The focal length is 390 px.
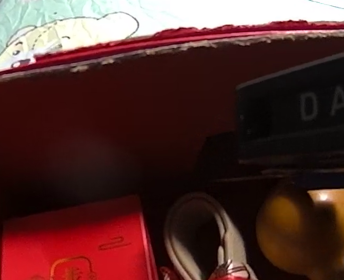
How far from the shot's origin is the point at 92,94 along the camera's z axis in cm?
16.7

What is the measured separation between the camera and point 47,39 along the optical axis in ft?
1.288

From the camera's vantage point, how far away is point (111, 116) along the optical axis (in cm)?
17.9

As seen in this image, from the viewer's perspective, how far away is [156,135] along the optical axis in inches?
7.62

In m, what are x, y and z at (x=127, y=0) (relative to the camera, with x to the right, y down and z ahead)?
(-0.048, -0.163, 0.430)

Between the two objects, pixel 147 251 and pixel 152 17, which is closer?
pixel 147 251

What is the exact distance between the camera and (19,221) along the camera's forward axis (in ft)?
0.657

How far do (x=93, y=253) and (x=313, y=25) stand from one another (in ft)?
0.499

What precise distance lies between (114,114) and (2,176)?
0.245 feet

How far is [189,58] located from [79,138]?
2.61 inches

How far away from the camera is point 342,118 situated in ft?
0.219

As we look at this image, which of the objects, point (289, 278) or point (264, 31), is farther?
point (289, 278)

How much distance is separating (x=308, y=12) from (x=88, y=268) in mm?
359

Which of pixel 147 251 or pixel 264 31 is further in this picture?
pixel 147 251

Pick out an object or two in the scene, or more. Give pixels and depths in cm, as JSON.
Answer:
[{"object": "brown gourd", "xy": [314, 244], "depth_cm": 18.4}]

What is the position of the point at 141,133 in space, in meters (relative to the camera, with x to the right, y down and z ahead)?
(-0.015, -0.003, 0.191)

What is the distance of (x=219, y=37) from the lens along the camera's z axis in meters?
0.159

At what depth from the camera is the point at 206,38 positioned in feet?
0.522
